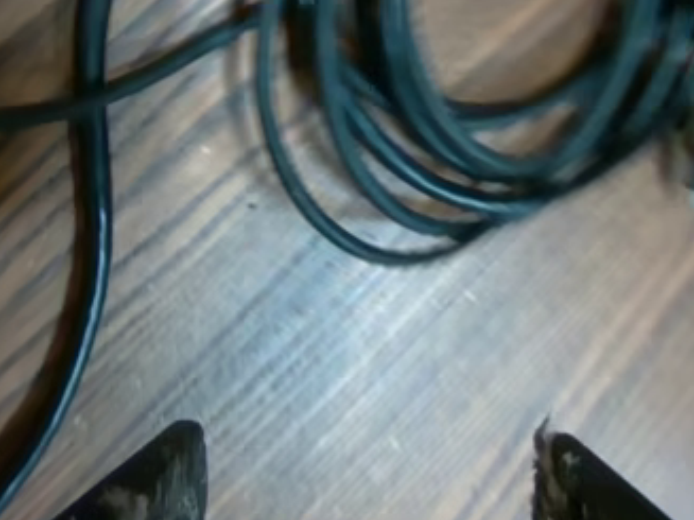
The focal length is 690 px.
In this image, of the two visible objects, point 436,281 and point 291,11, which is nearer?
point 291,11

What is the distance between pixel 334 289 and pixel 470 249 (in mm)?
36

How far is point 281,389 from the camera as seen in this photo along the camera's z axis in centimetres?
15.8

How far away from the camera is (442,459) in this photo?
18.9 centimetres

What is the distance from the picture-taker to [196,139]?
12.8 centimetres

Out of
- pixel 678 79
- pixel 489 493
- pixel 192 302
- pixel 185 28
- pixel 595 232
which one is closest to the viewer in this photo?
pixel 185 28

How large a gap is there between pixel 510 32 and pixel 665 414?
147 mm

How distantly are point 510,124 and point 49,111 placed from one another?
9.5 cm

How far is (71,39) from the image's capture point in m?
0.113

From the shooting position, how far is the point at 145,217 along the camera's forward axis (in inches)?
5.11

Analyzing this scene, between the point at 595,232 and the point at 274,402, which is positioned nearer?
the point at 274,402

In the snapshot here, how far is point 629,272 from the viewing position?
0.194 m

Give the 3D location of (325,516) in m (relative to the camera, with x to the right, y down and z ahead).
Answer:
(-0.005, 0.065, 0.179)

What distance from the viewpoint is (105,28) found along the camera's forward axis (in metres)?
0.113

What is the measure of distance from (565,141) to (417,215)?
0.042 metres

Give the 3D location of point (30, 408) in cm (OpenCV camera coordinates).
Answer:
(-6.0, 2.8, 13.5)

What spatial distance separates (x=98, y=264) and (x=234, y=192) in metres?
0.028

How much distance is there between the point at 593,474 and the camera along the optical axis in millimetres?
77

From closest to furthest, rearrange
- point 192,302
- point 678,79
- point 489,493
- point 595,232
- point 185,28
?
1. point 185,28
2. point 192,302
3. point 678,79
4. point 595,232
5. point 489,493

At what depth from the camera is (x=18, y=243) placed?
123 mm

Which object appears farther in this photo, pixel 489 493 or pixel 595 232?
pixel 489 493

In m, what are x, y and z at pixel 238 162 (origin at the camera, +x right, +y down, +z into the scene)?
(-0.021, -0.019, 0.133)

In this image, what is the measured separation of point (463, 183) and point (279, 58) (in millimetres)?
52
